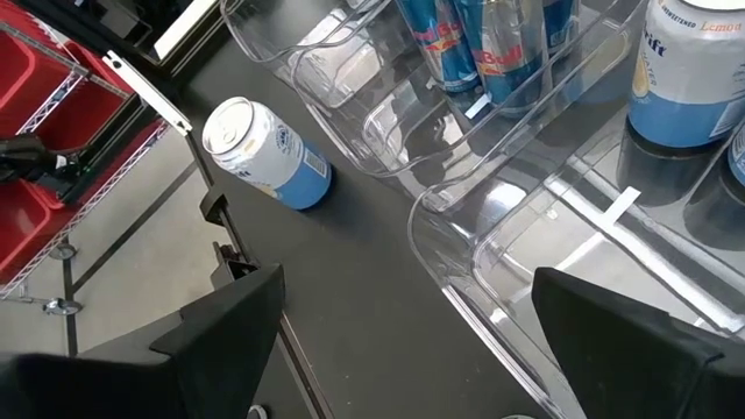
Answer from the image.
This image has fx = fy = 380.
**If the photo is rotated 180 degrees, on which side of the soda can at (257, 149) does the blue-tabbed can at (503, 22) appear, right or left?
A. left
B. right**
A.

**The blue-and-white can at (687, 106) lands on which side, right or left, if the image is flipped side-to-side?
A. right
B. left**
B.

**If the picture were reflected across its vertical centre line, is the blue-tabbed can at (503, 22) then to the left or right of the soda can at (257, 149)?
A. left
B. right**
A.

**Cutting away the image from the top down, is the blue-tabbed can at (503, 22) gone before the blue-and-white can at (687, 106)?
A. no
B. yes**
B.

